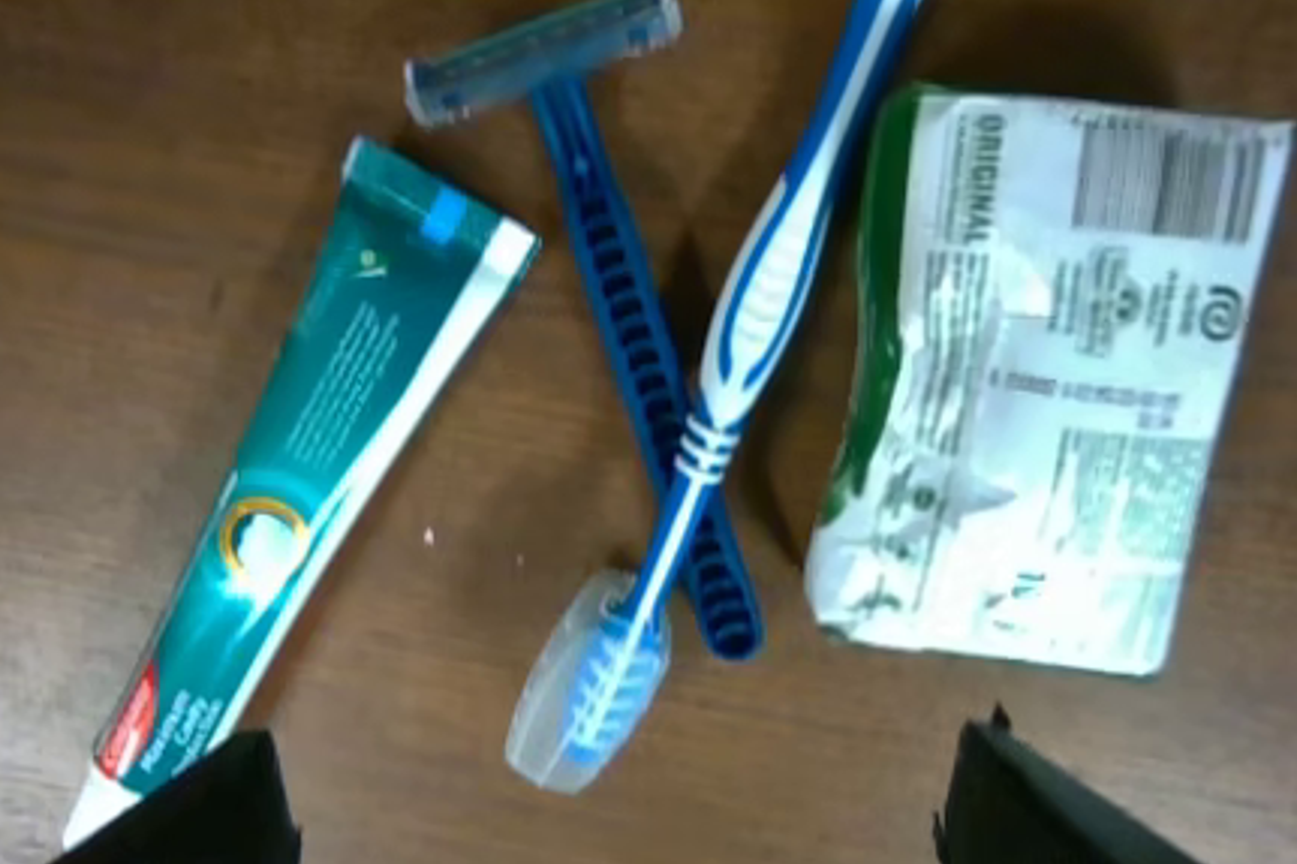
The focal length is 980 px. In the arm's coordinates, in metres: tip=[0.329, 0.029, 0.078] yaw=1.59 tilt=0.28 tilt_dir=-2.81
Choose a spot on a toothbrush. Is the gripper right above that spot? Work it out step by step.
Toothbrush: at (606, 657)
Spot straight below the gripper: (658, 556)
Offset right in the image ≈ -0.008 m
Offset up in the image ≈ -0.018 m
Image right, in the arm's axes = (cos(yaw), sin(yaw)) = (cos(1.59), sin(1.59)) = (-0.019, 1.000)
Image up, in the arm's axes = (-sin(yaw), cos(yaw)) = (-1.000, -0.019)
Move = offset right · image right + offset up · image up = -0.008 · (-0.019, 1.000) + (-0.018) · (-1.000, -0.019) = (0.018, -0.008) m
New position = tip + move = (0.329, 0.029) + (0.018, -0.008) = (0.347, 0.021) m
Distance to move = √(0.018² + (-0.008)²) = 0.01970 m
Lined up (within 0.02 m)? 0.01970 < 0.02, so yes
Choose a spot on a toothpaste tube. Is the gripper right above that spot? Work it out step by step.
Toothpaste tube: at (425, 254)
Spot straight below the gripper: (658, 556)
Offset right in the image ≈ -0.041 m
Offset up in the image ≈ 0.050 m
Image right, in the arm's axes = (cos(yaw), sin(yaw)) = (cos(1.59), sin(1.59)) = (-0.019, 1.000)
Image up, in the arm's axes = (-sin(yaw), cos(yaw)) = (-1.000, -0.019)
Move = offset right · image right + offset up · image up = -0.041 · (-0.019, 1.000) + 0.050 · (-1.000, -0.019) = (-0.049, -0.042) m
New position = tip + move = (0.329, 0.029) + (-0.049, -0.042) = (0.280, -0.013) m
Distance to move = √((-0.049)² + (-0.042)²) = 0.065 m
Lined up (within 0.02 m)? 0.065 ≥ 0.02, so no
